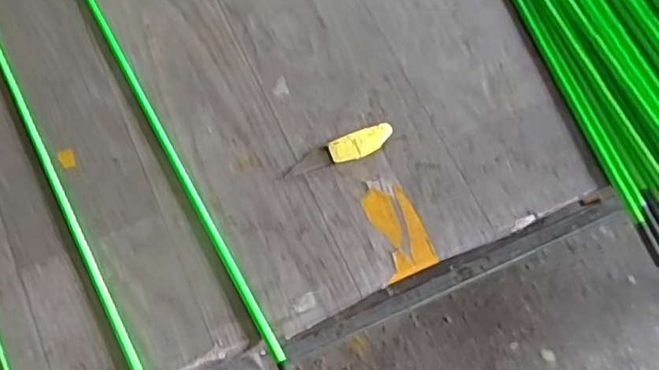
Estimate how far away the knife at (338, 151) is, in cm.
51.8
